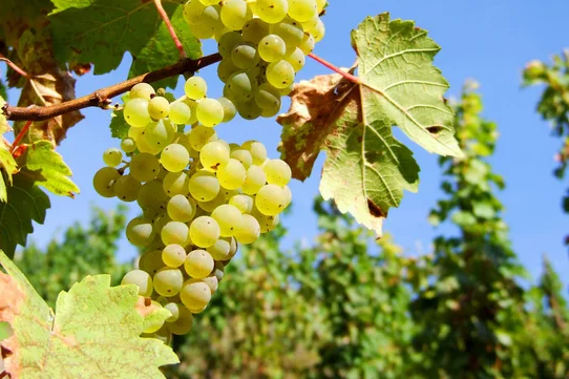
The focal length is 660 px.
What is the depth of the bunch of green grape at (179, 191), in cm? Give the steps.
Edges: (286, 162), (146, 332)
True span ≈ 10.0 cm
Span in pixels = √((286 − 146)² + (332 − 162)²) = 220 px
Distance from the camera = focal length × true span ÷ span in pixels = 660 × 10.0 ÷ 220 = 30.0 cm
